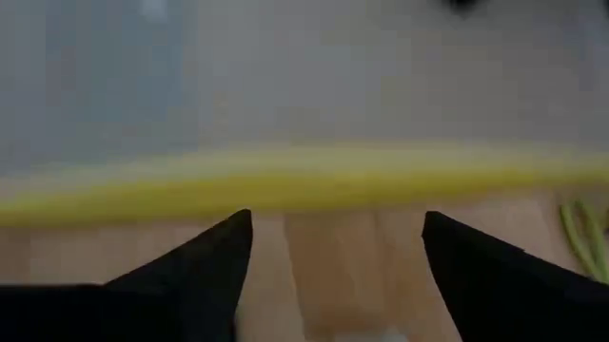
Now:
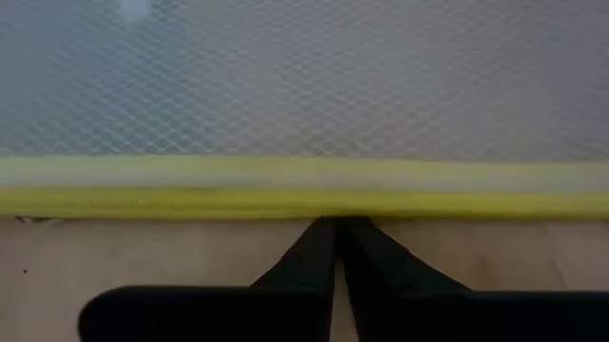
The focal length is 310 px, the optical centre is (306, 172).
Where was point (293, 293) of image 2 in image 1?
on the gripper
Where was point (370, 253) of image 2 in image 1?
on the gripper
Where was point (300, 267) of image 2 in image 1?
on the gripper
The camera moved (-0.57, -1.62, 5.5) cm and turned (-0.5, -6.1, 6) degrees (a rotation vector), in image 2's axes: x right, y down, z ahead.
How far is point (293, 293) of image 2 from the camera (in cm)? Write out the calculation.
In image 1: it moves with the camera, so can't triangulate
Depth ≈ 3.5 cm
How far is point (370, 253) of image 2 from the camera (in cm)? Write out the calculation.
In image 1: it moves with the camera, so can't triangulate
Depth ≈ 7.3 cm
